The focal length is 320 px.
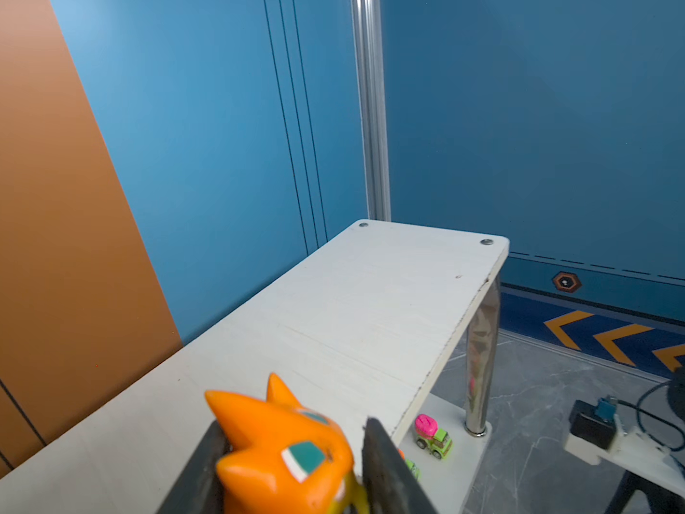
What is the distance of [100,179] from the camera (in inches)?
14.42

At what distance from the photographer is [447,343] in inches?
10.47

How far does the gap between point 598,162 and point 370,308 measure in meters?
0.55

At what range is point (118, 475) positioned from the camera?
19.2 cm

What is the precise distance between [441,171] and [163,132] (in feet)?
1.94

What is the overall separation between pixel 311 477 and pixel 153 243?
45.8cm

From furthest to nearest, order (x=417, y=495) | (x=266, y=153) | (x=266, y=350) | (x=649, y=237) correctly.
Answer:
(x=649, y=237)
(x=266, y=153)
(x=266, y=350)
(x=417, y=495)

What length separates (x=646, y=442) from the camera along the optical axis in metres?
0.37

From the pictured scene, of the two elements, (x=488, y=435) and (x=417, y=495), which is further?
(x=488, y=435)

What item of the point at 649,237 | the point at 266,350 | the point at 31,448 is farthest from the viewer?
the point at 649,237

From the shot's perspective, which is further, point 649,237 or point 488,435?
point 649,237

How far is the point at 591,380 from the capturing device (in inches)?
26.03

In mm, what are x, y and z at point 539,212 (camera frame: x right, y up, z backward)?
(385, 85, -708)

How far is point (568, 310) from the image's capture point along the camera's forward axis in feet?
2.50

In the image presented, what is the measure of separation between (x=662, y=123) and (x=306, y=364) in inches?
25.67

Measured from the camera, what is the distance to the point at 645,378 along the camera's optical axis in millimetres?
659

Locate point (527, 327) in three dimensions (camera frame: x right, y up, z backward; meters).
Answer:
(0.422, -0.154, -0.829)

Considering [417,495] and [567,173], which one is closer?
[417,495]

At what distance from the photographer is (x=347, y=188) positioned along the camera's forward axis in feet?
2.62

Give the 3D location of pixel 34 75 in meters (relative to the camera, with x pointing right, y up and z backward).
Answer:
(-0.327, 0.181, -0.298)

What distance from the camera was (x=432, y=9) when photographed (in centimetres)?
64.8

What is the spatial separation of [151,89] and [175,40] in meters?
0.07

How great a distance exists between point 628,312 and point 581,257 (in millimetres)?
125
